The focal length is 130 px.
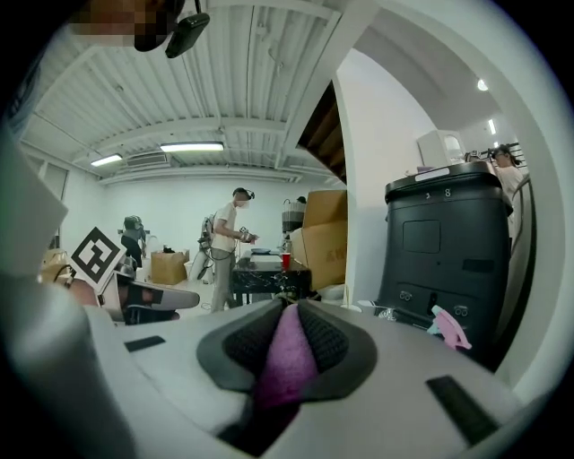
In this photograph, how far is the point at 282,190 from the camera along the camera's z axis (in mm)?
3521

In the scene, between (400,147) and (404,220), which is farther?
(400,147)

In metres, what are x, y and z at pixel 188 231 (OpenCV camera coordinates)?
(-2.464, -0.023, 2.863)

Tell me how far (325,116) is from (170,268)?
3.717 meters

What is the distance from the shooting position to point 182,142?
5.593ft

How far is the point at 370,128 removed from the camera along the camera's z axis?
809mm

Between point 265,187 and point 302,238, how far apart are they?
284.6 cm

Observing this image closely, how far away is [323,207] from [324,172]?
2705 mm

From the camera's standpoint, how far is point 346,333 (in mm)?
55

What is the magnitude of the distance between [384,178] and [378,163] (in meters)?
0.118

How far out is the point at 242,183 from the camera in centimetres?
324.5

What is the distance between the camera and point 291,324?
9.7 centimetres

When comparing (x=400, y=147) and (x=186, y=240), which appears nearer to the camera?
(x=400, y=147)

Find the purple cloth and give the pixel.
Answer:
(289, 353)

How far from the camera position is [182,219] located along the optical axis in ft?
9.264

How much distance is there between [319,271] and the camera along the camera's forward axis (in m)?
0.918

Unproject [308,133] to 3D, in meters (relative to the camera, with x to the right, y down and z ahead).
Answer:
(0.322, -1.732, 2.026)

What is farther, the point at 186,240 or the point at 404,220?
the point at 186,240
